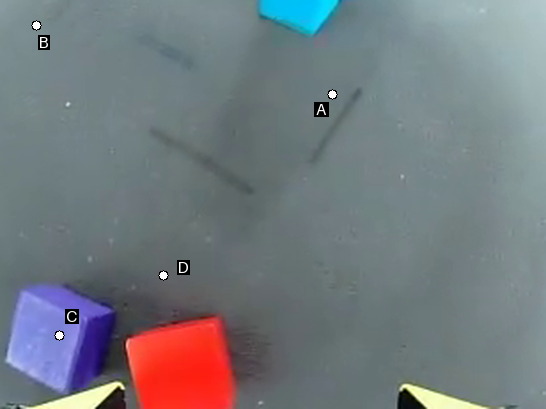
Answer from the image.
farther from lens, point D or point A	point A
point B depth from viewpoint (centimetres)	16.4
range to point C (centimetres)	10.4
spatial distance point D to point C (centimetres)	4.8
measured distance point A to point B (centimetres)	16.8
